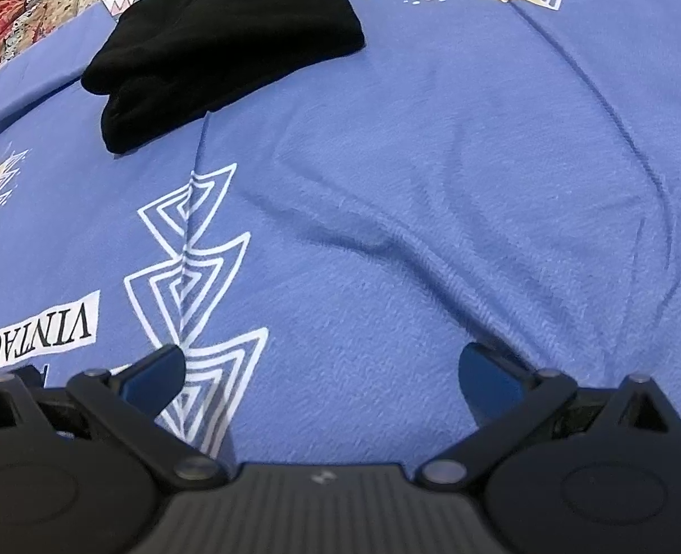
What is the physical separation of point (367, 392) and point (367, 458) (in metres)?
0.025

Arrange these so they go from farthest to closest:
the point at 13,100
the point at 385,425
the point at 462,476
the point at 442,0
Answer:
the point at 13,100
the point at 442,0
the point at 385,425
the point at 462,476

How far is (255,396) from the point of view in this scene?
0.164m

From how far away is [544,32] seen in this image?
22.3cm

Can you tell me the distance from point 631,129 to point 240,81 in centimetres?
26.1

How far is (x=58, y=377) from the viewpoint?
0.201 m

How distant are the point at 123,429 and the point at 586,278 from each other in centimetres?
15.8

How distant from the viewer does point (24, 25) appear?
536 mm

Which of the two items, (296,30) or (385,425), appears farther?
(296,30)

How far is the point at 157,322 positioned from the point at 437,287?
0.139 m

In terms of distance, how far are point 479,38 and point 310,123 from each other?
132 mm

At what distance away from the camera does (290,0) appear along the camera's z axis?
0.859ft

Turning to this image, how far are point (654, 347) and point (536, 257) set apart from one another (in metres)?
0.061

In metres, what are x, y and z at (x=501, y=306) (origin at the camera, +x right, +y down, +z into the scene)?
(0.061, 0.012, 0.150)

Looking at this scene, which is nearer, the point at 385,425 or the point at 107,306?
the point at 385,425

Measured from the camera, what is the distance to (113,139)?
0.966 ft

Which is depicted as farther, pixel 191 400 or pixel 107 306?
pixel 107 306

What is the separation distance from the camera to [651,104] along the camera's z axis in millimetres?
170

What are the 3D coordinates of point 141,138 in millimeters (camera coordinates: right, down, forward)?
(-161, -111, 299)

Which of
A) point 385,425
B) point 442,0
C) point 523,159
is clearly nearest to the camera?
point 385,425

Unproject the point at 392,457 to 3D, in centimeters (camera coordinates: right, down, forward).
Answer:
(1.9, 6.4, 13.8)

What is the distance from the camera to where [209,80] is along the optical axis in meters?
0.275

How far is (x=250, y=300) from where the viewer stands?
0.623 ft
